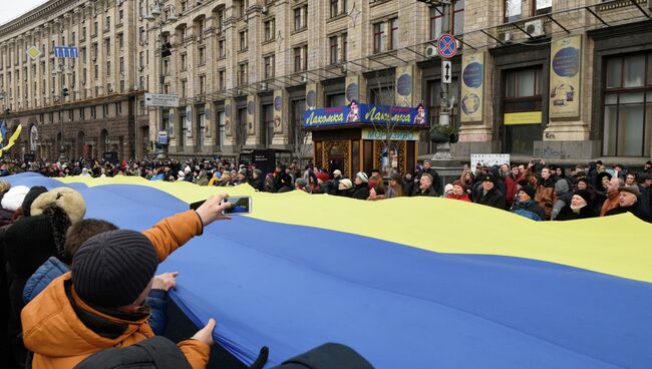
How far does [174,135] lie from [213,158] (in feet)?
33.7

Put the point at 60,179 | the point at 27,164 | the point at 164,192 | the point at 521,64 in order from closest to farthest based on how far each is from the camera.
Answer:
the point at 164,192 → the point at 60,179 → the point at 521,64 → the point at 27,164

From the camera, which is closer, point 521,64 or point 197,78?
point 521,64

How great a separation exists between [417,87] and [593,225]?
24.2 meters

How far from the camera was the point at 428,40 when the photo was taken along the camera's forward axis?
88.7 ft

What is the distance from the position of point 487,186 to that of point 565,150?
14990 millimetres

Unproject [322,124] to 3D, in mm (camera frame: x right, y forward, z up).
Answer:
(-138, 19938, 2346)

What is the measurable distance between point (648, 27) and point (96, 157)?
62.4m

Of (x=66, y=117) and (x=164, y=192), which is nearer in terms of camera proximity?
(x=164, y=192)

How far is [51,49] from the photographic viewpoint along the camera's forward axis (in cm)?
7912

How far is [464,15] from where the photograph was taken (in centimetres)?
2483

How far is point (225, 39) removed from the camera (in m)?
44.2

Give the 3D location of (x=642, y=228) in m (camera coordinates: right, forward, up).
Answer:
(2.59, 4.15, -0.36)

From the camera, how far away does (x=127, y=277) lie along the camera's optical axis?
1.65m

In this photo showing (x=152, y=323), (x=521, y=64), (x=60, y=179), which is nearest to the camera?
(x=152, y=323)

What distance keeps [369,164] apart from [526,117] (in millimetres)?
9107

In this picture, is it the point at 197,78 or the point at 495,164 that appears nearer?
the point at 495,164

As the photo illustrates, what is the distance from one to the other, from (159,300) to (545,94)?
22843mm

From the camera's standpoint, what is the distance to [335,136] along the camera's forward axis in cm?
1967

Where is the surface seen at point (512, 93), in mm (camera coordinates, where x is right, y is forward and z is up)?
(8903, 24266, 4343)

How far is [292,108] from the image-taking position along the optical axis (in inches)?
1470

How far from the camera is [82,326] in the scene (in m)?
1.66

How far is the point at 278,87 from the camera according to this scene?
125 feet
